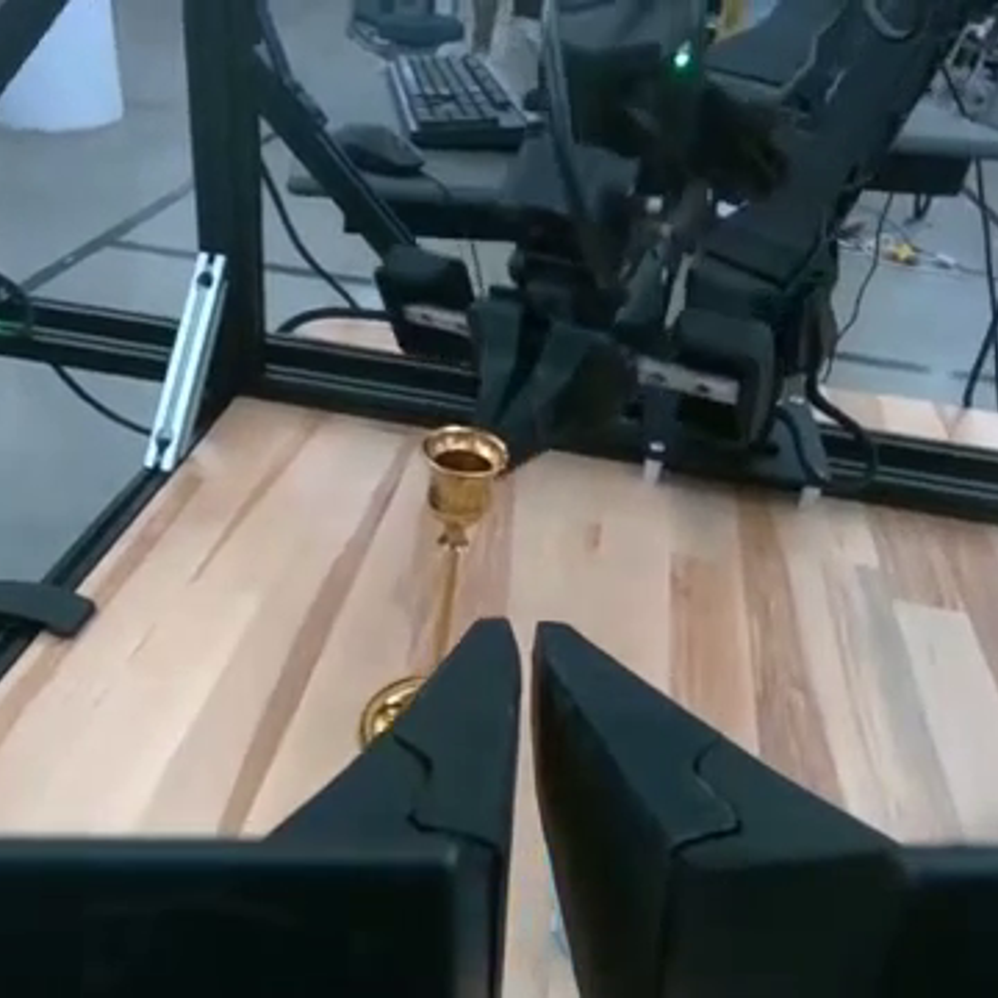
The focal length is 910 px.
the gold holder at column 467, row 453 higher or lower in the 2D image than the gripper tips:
higher
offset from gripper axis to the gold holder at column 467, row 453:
2 millimeters left / 44 millimeters down
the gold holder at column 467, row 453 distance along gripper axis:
226 millimeters
